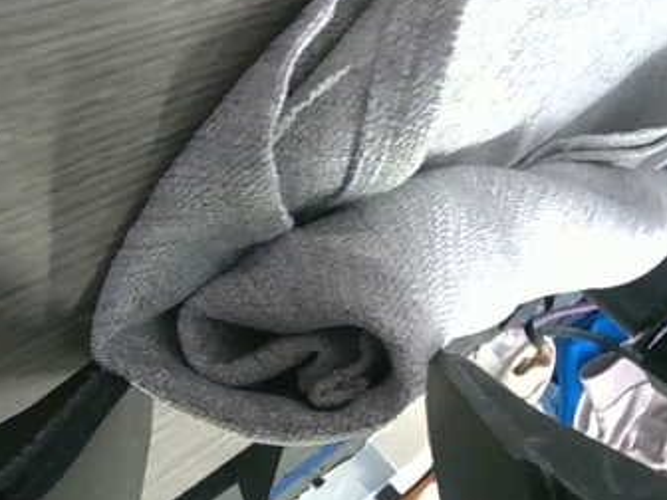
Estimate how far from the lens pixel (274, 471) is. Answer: The depth is 31.9 cm.
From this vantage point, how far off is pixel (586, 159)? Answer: It's about 25.7 cm away.
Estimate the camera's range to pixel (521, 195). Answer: The depth is 17.5 cm.
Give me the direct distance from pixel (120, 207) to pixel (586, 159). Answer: Straight line: 18.5 cm.
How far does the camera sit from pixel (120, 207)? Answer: Roughly 11.2 cm.
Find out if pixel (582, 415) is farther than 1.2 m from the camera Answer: No
